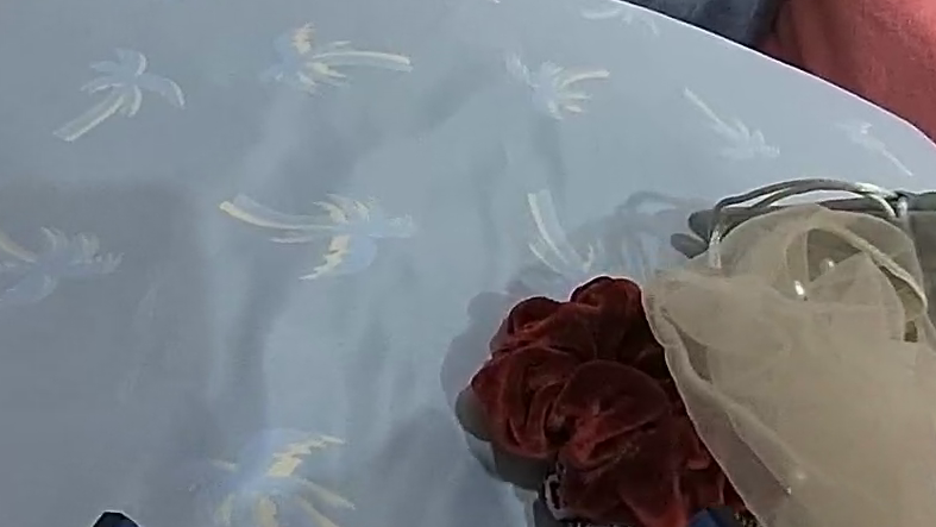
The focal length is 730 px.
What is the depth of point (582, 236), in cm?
24.6
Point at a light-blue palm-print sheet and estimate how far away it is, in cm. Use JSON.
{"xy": [165, 219], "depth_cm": 21.1}
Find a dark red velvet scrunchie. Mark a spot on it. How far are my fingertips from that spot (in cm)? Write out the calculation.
Where the fingertips would meet: pixel (416, 504), depth ~ 13.1 cm
Dark red velvet scrunchie: pixel (576, 390), depth ~ 16.8 cm
Forward = object depth - fingertip depth = 16.8 - 13.1 = 3.7 cm
Right of the fingertips ~ 3.7 cm
Down from the fingertips ~ -1.7 cm
Distance = sqrt(forward**2 + right**2 + down**2) = sqrt(3.7**2 + 3.7**2 + (-1.7)**2) = 5.5 cm
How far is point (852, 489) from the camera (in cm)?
14.4
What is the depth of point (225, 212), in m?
0.218
